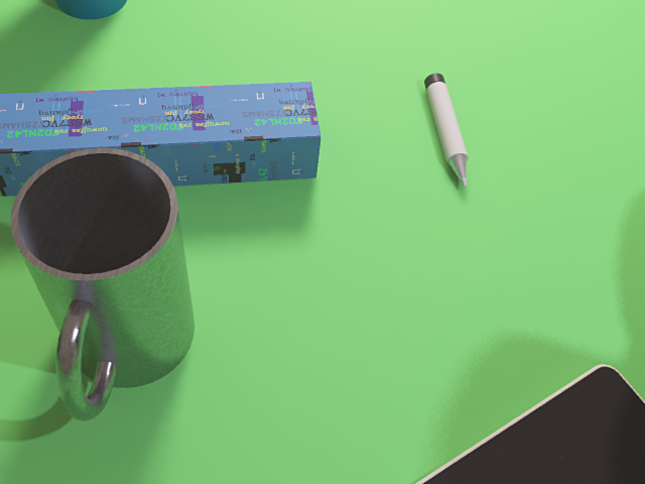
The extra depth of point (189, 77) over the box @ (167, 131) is 3.2 inches.
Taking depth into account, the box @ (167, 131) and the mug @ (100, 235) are 3.4 inches apart.
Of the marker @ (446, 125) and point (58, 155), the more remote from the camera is the marker @ (446, 125).
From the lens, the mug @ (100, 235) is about 15.1 inches away.
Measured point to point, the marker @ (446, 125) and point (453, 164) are 1.2 inches apart.
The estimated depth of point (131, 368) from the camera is 14.7 inches.
